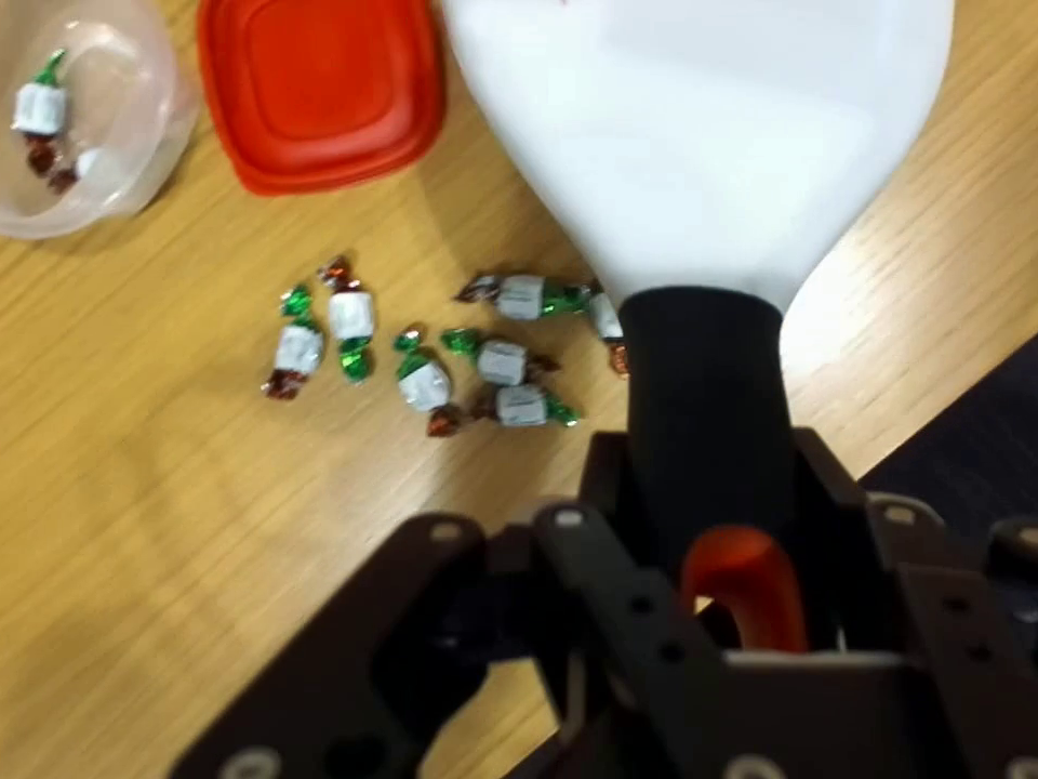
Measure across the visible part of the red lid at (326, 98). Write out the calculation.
True size ≈ 11.7 cm
Endpoints: (205, 98), (446, 98)
Size in pixels = 446 - 205 = 241 px
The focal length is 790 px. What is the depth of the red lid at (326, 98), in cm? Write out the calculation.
Depth = focal length * true size / size in pixels = 790 * 11.7 / 241 = 38.4 cm
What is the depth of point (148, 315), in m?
0.40
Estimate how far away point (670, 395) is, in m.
0.15
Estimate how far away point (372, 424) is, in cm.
40.1
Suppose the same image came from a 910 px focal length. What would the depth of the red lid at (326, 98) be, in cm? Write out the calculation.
Depth = focal length * true size / size in pixels = 910 * 11.7 / 241 = 44.2 cm
